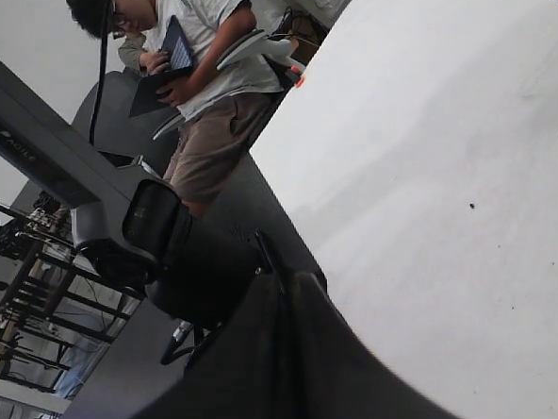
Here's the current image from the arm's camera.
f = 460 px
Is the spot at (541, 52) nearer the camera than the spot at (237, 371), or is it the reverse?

The spot at (237, 371).

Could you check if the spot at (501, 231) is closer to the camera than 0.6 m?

Yes.

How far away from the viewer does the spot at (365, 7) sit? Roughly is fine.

0.61 m.

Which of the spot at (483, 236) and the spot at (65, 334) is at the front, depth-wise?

The spot at (483, 236).

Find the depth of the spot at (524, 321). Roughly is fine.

0.24 m.

